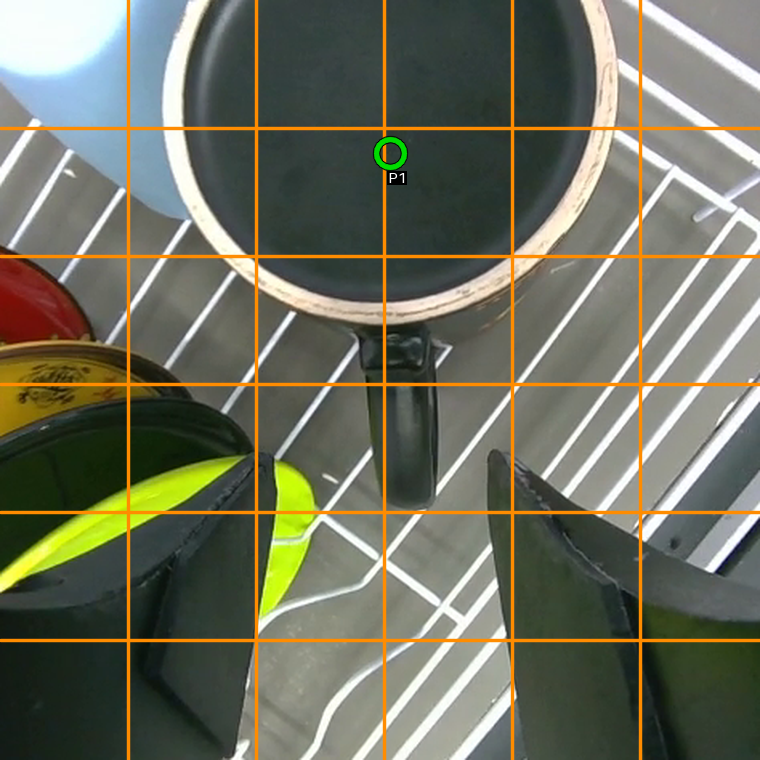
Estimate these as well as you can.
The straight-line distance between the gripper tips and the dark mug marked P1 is 72 mm.
